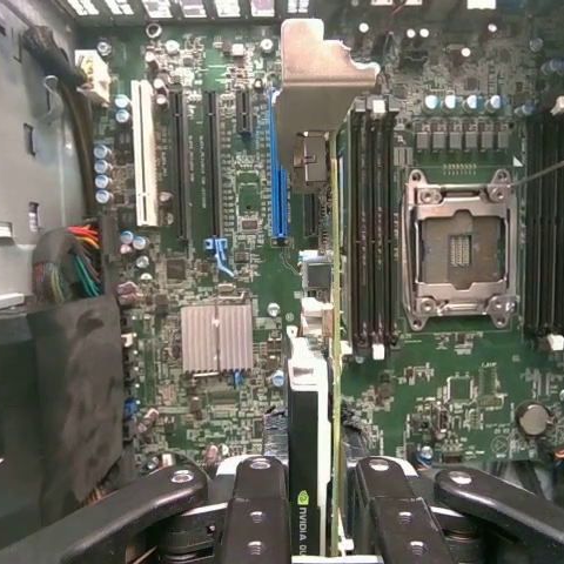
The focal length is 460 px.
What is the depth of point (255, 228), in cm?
29.3
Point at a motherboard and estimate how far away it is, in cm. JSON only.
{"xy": [467, 276], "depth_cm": 29.8}
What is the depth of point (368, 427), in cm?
30.7
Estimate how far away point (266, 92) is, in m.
0.287
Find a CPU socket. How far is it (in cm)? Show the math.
Location: (458, 237)
Opposite edges: (459, 185), (459, 315)
Size in pixels = 315 - 185 = 130 px
Real size ≈ 8.3 cm
Distance from the camera = focal length × real size / size in pixels = 460 × 8.3 / 130 = 29.4 cm
